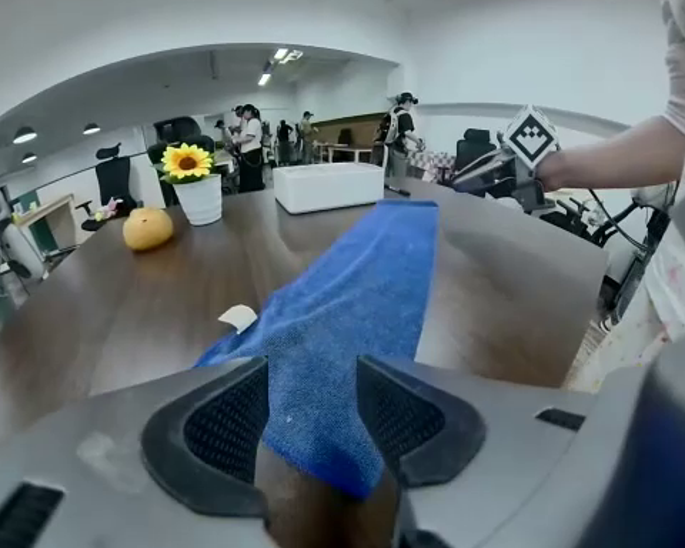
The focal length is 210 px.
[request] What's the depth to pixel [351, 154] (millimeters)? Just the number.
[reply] 3904
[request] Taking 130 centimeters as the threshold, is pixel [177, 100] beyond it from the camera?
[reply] Yes.
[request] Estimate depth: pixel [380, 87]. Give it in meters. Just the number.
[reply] 2.921
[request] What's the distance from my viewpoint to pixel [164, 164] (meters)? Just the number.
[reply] 0.290
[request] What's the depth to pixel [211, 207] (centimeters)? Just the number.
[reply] 40.0
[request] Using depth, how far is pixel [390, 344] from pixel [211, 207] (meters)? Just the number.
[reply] 0.438
